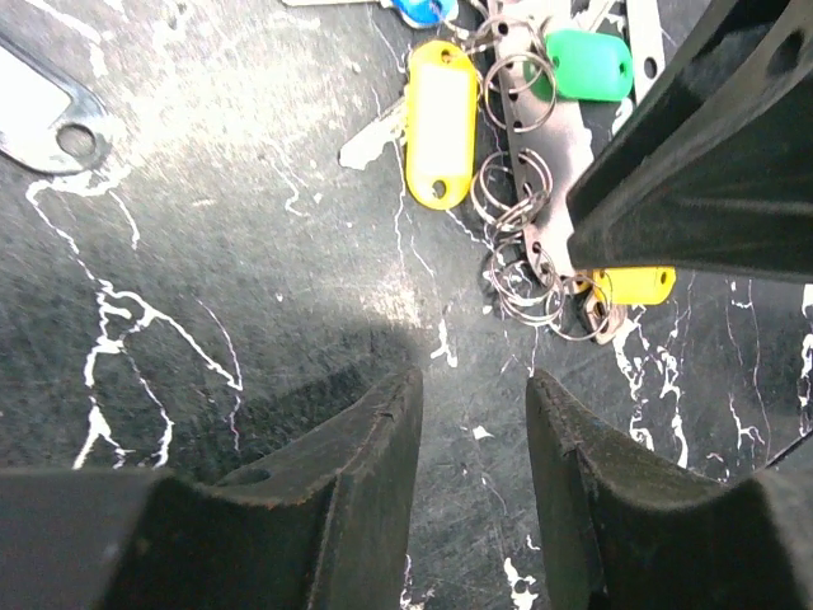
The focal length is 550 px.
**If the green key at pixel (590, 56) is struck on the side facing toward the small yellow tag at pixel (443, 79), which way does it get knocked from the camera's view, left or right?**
Right

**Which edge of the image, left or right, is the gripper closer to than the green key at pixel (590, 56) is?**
Left

